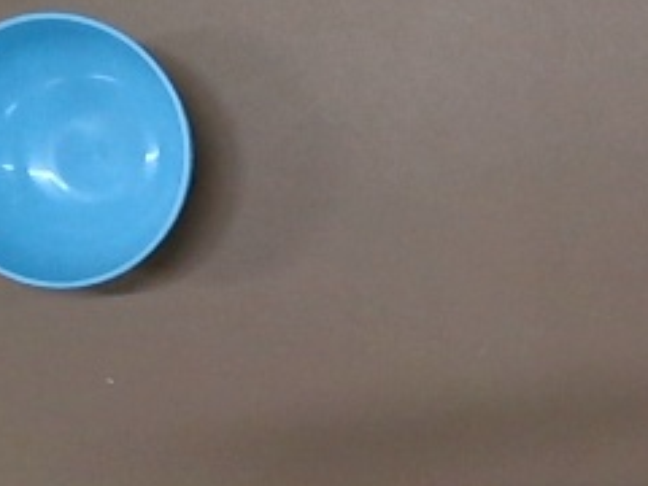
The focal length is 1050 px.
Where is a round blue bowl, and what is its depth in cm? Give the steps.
Location: (55, 136)
Edges: (56, 14), (56, 287)
Span in the image = 287 − 14 = 273 px
True span ≈ 13.5 cm
Depth = focal length × true span ÷ span in the image = 1050 × 13.5 ÷ 273 = 51.9 cm
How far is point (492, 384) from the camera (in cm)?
56.8
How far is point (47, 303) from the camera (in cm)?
56.9
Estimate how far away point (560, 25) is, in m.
0.547
